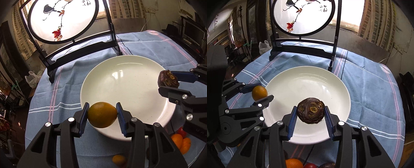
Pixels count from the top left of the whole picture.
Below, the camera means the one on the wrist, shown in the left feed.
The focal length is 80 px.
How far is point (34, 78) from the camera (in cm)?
77.6
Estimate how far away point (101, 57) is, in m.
0.349
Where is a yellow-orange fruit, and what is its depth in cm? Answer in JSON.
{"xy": [102, 114], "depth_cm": 9.2}
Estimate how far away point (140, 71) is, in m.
0.233
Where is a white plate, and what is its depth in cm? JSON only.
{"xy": [129, 80], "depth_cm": 22.6}
